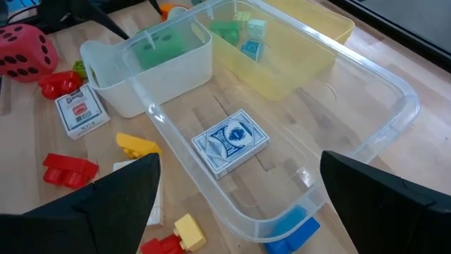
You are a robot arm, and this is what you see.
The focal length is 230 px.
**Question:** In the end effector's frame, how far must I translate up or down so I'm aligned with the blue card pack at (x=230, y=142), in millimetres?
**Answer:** down by 78mm

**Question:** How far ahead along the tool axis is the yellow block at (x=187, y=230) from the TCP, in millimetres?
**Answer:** about 99mm

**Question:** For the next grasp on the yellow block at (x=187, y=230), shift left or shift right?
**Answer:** left

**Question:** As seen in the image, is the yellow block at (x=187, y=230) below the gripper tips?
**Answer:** yes

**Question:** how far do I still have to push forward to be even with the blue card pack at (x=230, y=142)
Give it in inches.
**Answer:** about 7.7in

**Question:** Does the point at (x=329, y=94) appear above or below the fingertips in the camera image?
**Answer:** above

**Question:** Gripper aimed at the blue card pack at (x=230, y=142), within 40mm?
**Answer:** no

